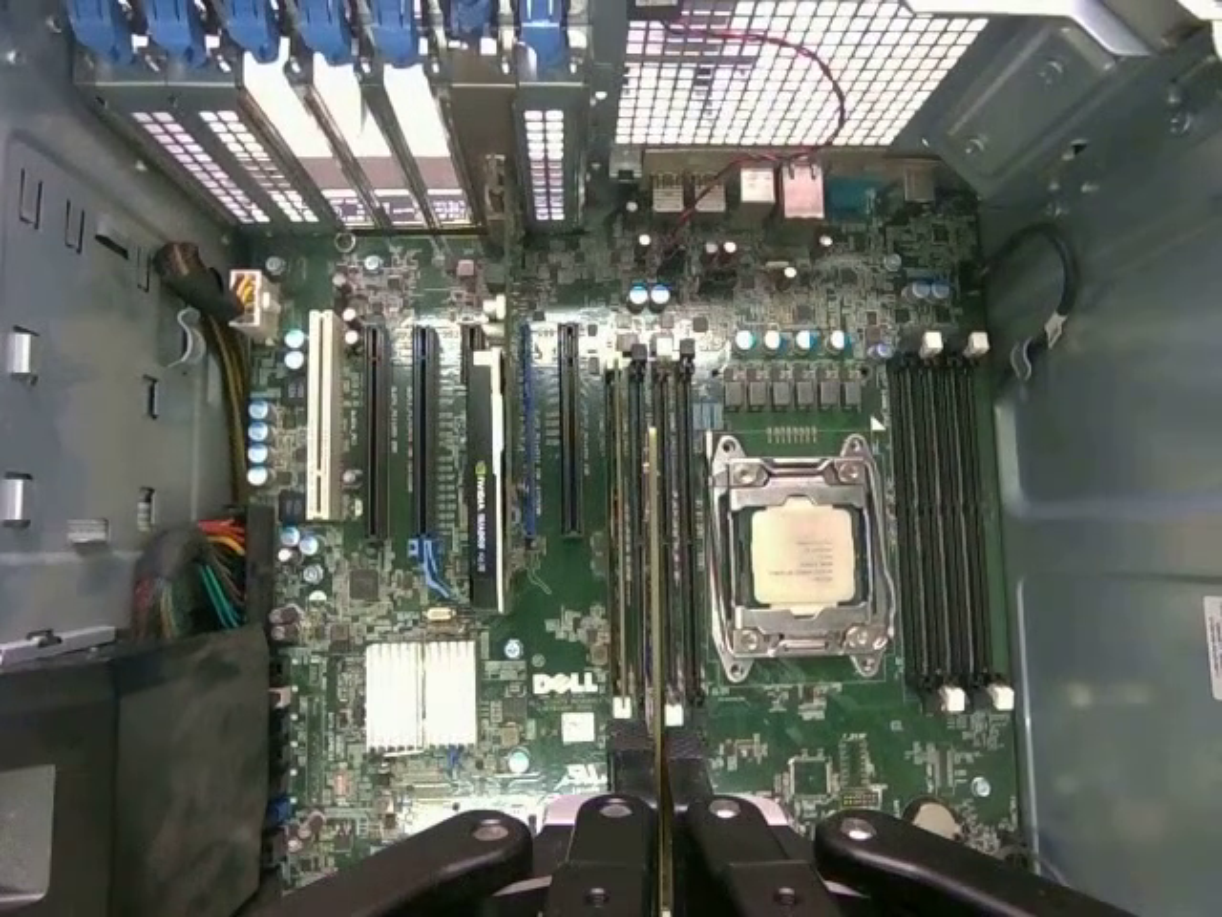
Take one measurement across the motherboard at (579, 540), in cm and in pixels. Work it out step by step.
Real span ≈ 30.2 cm
Edges: (280, 558), (995, 517)
Span in the image = sqrt((995 - 280)^2 + (558 - 517)^2) = 716 px
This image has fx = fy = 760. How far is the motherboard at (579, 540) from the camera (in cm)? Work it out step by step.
Depth = focal length * real span / span in the image = 760 * 30.2 / 716 = 32.1 cm
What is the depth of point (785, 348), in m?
0.330
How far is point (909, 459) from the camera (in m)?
0.327
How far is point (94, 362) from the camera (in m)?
0.227
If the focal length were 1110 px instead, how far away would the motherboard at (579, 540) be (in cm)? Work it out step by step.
Depth = focal length * real span / span in the image = 1110 * 30.2 / 716 = 46.8 cm
